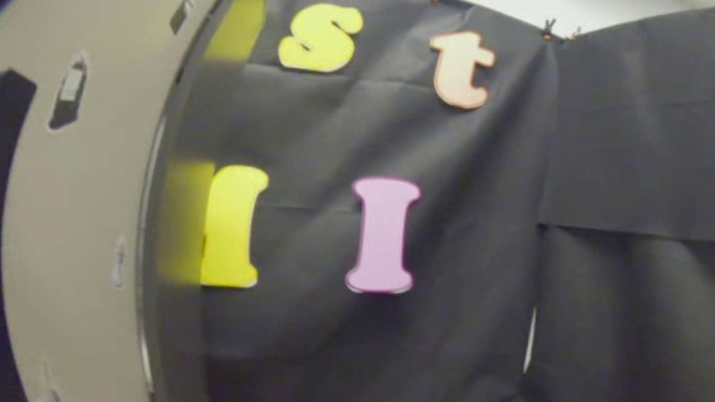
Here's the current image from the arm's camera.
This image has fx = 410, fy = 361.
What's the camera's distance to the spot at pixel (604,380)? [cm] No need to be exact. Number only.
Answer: 69
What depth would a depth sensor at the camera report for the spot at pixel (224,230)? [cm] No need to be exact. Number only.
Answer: 87
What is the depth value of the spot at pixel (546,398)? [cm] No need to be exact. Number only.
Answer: 84
